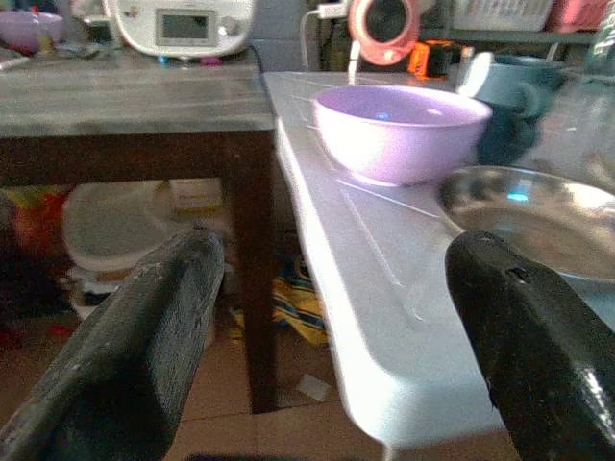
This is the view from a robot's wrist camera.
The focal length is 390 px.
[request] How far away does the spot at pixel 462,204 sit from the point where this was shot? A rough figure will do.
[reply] approximately 0.28 m
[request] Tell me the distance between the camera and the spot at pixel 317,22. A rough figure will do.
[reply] approximately 0.93 m
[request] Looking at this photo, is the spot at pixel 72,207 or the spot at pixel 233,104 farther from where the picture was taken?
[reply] the spot at pixel 72,207
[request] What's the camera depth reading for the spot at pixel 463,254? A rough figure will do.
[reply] approximately 0.09 m
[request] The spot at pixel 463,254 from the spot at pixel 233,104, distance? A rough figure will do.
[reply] approximately 0.51 m
